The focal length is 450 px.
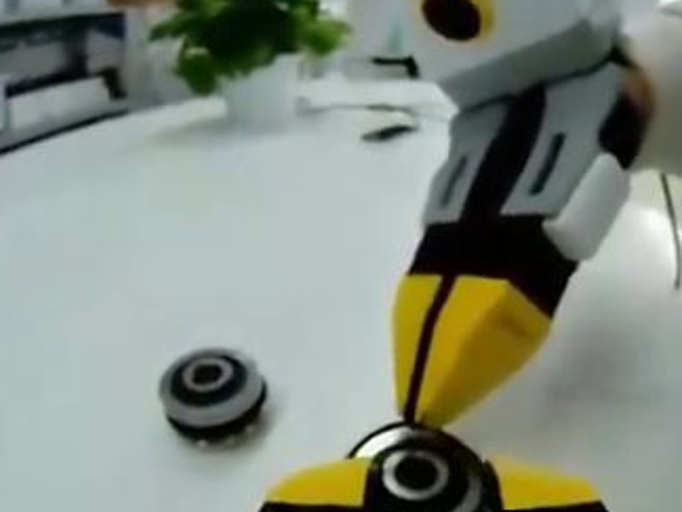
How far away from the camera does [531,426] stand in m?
0.156

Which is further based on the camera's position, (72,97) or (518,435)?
(72,97)

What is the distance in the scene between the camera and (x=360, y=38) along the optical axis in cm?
445.0

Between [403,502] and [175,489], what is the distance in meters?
0.082

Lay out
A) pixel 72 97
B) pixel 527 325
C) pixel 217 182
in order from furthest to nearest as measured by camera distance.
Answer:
1. pixel 72 97
2. pixel 217 182
3. pixel 527 325

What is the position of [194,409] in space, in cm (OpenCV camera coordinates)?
(-5.5, 5.5, 15.1)

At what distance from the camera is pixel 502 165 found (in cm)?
14.8

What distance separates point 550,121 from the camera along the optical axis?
13.4cm

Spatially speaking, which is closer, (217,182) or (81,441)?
(81,441)

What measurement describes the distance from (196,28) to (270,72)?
6.18 inches

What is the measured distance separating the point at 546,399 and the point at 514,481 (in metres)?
0.091

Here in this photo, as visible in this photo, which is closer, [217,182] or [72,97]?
[217,182]

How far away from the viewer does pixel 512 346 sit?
11.7cm

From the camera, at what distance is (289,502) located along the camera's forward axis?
8.4cm

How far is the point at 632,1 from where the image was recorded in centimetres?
363.8

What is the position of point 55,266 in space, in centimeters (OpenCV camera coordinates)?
(-22.4, 0.8, 29.7)

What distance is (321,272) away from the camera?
0.277m

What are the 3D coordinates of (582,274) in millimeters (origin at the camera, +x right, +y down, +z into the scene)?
(156, 13, 261)

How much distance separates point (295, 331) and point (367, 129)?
1.810 ft

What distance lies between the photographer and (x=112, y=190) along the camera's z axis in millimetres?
464

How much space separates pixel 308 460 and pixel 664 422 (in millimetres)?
147

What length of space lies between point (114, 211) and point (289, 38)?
0.452 metres

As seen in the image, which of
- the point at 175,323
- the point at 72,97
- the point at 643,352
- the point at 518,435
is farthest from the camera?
the point at 72,97
